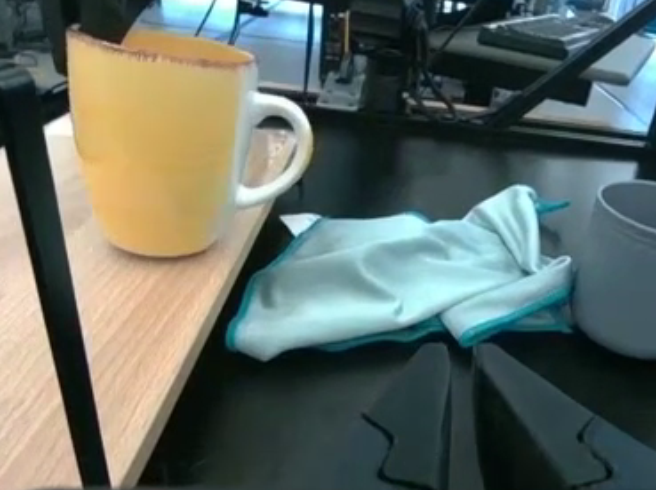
- Moving left or right — which one takes the gripper away from the light blue cloth at 399,277?
- right
- Image question: is the orange mug up or down from the light blue cloth at 399,277?
- up
- Seen in this image, does the orange mug lie right or left of the gripper?
- left
